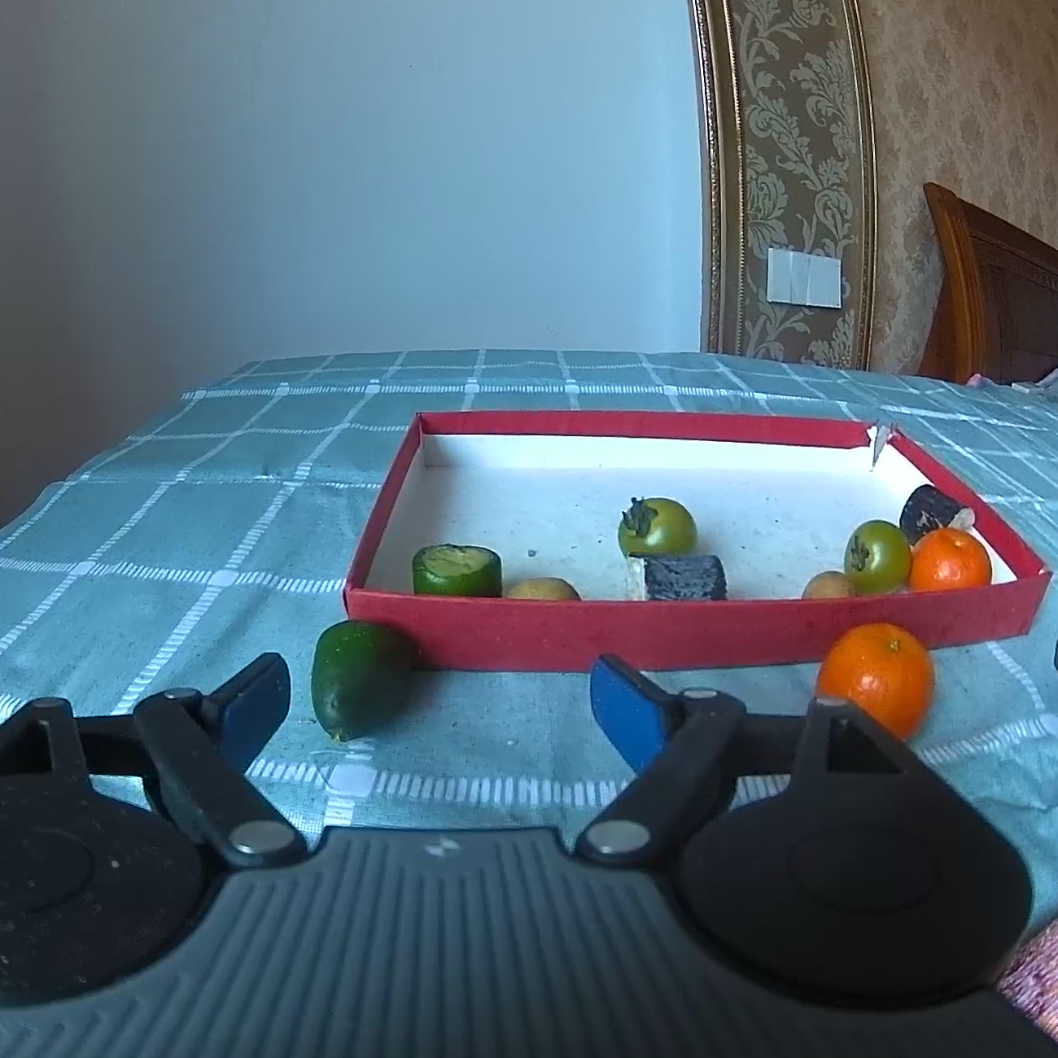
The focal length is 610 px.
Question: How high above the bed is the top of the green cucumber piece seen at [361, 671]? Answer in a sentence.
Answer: Its top is 2.7 centimetres up.

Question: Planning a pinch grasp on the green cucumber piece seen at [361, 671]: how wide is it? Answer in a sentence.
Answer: I'd put it at 3.1 centimetres.

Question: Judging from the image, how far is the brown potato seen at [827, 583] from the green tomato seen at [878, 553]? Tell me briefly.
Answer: About 4.3 centimetres, straight-line.

